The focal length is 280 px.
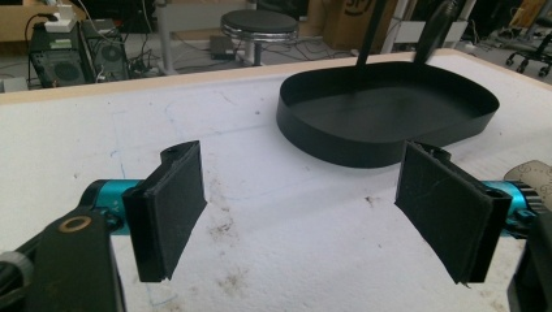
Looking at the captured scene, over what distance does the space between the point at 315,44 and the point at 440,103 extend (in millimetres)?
2647

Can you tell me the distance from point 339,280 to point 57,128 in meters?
0.29

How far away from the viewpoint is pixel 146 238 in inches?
2.85

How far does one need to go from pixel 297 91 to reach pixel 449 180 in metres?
0.30

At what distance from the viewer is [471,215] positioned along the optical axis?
68 millimetres

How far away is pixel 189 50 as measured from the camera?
2.28 m

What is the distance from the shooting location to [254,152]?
27.4 centimetres

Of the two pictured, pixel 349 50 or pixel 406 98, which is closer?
pixel 406 98

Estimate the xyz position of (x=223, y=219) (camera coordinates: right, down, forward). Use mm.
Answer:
(-39, 46, 207)

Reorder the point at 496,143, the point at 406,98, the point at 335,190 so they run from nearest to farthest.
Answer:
1. the point at 335,190
2. the point at 496,143
3. the point at 406,98

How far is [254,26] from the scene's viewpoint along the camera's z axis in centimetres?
104.2

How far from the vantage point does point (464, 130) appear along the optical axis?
31.4 centimetres

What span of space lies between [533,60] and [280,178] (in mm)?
3865

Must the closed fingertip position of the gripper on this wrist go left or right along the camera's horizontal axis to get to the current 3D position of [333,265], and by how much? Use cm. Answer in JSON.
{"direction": "right", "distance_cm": 2.9}

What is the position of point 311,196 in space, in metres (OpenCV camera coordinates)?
(0.029, 0.034, 0.235)

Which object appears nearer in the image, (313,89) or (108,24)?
(313,89)

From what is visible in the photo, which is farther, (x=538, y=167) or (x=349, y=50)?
(x=349, y=50)

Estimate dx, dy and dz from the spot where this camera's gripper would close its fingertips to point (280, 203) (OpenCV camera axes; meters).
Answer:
(-0.006, 0.030, 0.112)

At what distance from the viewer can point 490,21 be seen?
311.0 cm

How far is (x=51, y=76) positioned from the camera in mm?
1278

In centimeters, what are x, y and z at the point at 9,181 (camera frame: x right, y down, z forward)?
(-20.3, 1.9, 21.4)

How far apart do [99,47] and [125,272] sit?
159.4 centimetres

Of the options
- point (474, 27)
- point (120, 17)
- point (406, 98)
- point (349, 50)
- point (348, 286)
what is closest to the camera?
point (348, 286)

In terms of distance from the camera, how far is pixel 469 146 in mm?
335

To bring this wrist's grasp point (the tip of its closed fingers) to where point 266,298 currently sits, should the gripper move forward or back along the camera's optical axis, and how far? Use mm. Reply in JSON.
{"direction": "forward", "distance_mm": 51}

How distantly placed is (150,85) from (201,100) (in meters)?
0.08

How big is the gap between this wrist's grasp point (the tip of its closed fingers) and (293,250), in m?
0.10
